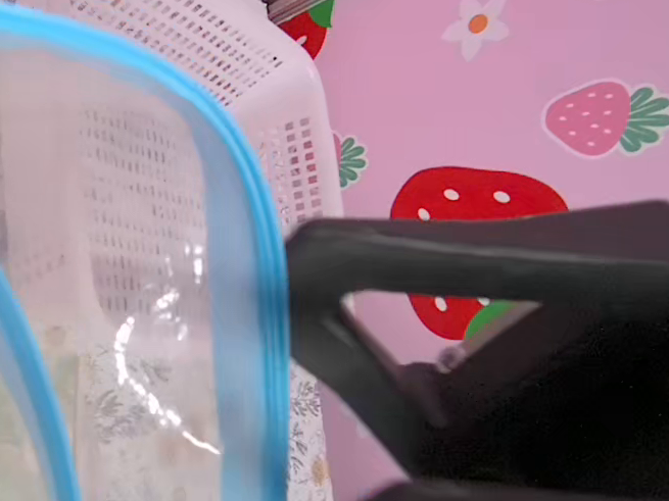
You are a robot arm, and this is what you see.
depth from camera for pixel (656, 23)
Measure in mm. Leave out the unit.
Answer:
783
Depth check: is pixel (618, 272) in front of pixel (573, 46) from the camera's point of view? Write 1 for yes and 0 for no.
Answer:
1
Looking at this photo, what's the depth of pixel (616, 283)? Measure in mm. Leave out the unit.
Answer:
137
Guess how far pixel (475, 144) is from the lens. Measure in mm. Leave out the unit.
Answer:
832
Which is closer to where the photo was taken from, pixel (291, 244) or pixel (627, 169)?
Answer:
pixel (291, 244)
